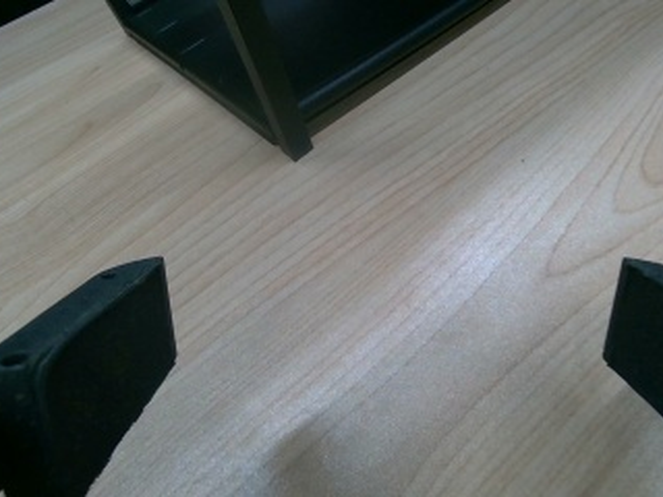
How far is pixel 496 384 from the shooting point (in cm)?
9.7

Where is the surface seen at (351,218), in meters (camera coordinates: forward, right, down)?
(0.136, 0.006, -0.009)

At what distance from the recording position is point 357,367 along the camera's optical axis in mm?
107

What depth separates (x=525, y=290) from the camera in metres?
0.108

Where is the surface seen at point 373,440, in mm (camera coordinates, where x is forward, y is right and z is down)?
(96, 9, 41)

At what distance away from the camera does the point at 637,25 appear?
16.0 centimetres

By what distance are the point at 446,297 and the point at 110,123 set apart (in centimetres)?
16.9

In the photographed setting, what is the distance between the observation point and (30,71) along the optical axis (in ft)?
0.838

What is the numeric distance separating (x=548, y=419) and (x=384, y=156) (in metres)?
0.092

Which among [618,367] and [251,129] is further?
[251,129]

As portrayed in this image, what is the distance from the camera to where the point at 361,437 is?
9.7 centimetres

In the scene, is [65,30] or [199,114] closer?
[199,114]

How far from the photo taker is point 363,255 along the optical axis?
12.6cm

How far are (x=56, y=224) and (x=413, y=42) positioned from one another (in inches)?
5.80

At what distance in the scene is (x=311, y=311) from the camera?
119 millimetres

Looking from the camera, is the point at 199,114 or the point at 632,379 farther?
the point at 199,114
